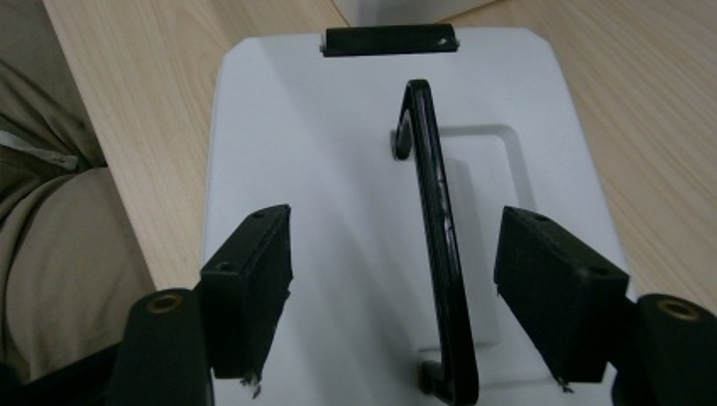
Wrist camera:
Question: Give the depth of the white lid at pixel column 339, row 127 relative to the camera. (Unit: meters) Digits only.
Answer: 0.171

Question: Distance from the black handle at pixel column 435, row 235 to the black latch at pixel column 389, row 39? (Unit: meters) Digits only.
Answer: 0.122

Question: As seen in the photo, which lies farther from the camera: the black handle at pixel column 435, row 235 or the black latch at pixel column 389, row 39?
Answer: black latch

Question: What is the distance between the camera and pixel column 317, row 87? (Unit: meters) Digits only.
Answer: 0.178

